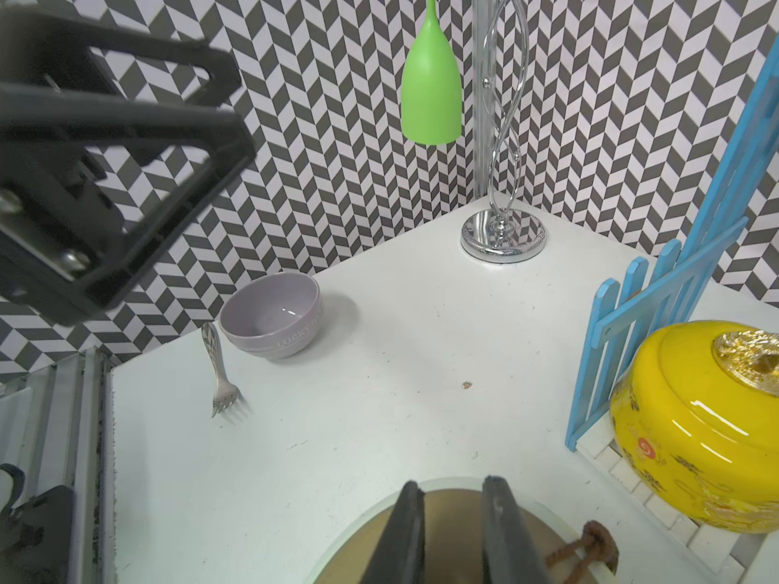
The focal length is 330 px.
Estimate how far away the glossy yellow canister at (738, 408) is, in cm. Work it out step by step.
Real size ≈ 12.7 cm
Opposite edges: (711, 524), (757, 329)
Size in pixels = sqrt((757 - 711)^2 + (524 - 329)^2) = 200 px
Depth = focal length * real size / size in pixels = 330 * 12.7 / 200 = 21.0 cm
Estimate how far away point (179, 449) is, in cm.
32.9
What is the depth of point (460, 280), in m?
0.49
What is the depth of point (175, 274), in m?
0.46
